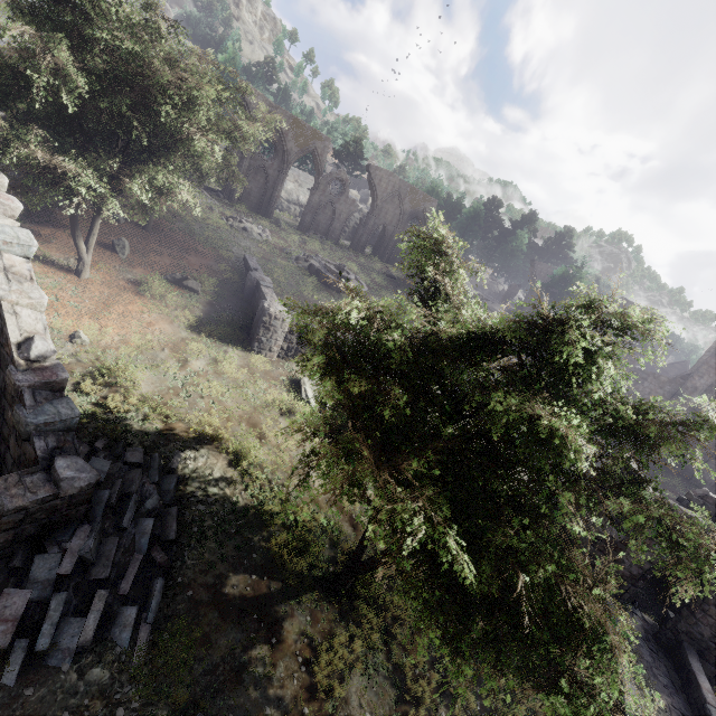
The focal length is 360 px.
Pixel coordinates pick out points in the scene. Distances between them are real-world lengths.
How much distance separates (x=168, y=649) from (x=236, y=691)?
1631 mm

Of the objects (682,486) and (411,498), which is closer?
(411,498)

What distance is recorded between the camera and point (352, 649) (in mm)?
9000

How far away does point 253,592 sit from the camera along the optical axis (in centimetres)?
884

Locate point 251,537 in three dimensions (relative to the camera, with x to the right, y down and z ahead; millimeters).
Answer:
(-2977, 5004, 9977)

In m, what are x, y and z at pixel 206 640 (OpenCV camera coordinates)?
(-3.23, 6.01, 7.62)

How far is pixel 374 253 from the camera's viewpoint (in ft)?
153

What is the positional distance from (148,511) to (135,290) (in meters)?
11.5

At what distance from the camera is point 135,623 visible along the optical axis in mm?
7410

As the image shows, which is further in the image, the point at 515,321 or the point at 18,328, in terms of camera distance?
the point at 18,328

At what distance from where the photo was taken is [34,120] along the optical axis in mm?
11266

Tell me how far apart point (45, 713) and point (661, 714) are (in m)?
16.8

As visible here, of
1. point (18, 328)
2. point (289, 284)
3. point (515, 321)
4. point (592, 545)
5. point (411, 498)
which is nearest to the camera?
point (411, 498)

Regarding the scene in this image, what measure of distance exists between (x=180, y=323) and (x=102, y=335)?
133 inches

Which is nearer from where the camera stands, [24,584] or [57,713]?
[57,713]

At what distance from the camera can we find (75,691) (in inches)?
249

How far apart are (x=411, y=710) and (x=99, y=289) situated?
1792 centimetres

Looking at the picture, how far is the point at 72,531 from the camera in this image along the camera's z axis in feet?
24.2

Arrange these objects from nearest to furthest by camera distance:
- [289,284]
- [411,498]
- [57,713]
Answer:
[411,498], [57,713], [289,284]

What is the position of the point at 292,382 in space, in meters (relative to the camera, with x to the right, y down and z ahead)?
(-3.18, 1.17, 17.41)

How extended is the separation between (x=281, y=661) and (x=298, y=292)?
21.2 metres

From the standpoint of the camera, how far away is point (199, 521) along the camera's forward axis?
31.3 ft

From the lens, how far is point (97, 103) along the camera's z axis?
35.9ft
